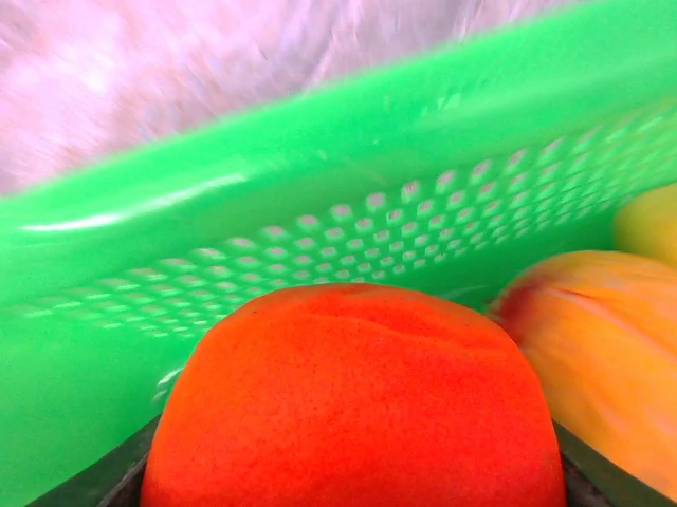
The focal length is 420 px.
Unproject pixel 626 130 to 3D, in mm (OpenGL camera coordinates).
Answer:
(61, 27, -88)

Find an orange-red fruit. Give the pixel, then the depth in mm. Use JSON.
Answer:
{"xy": [349, 407], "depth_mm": 61}

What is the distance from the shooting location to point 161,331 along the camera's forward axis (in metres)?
0.13

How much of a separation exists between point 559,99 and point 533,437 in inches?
2.30

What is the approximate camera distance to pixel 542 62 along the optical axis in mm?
71

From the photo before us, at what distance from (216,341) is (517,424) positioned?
0.166 feet

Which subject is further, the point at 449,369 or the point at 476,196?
the point at 476,196

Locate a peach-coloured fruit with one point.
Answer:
[603,338]

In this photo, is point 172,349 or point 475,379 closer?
point 475,379

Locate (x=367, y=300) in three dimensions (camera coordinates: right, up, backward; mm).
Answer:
(5, -8, -76)

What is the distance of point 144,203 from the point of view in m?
0.08

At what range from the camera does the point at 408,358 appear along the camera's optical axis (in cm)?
6.6

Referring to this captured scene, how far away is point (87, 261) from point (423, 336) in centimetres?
6.9

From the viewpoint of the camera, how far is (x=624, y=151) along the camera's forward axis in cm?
9.6

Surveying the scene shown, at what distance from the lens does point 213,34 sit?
7.16 inches

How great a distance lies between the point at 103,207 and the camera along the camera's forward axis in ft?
0.25

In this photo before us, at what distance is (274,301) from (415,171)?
0.04 m

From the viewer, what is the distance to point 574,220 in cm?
13.1

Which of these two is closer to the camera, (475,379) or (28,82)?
(475,379)
